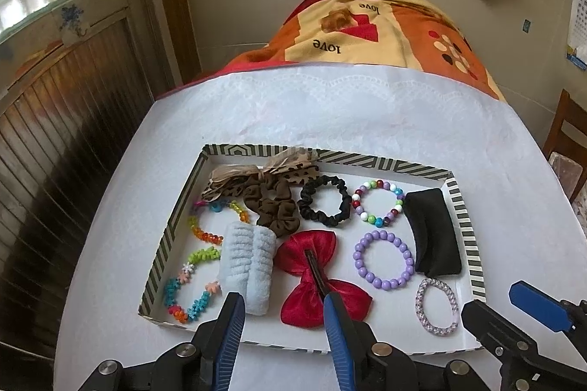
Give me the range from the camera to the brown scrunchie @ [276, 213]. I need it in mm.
280 mm
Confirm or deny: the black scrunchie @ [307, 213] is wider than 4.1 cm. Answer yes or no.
Yes
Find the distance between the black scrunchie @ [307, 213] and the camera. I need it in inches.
11.4 in
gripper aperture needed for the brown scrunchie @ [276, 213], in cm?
4.4 cm
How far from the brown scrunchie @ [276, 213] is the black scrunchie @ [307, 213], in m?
0.035 m
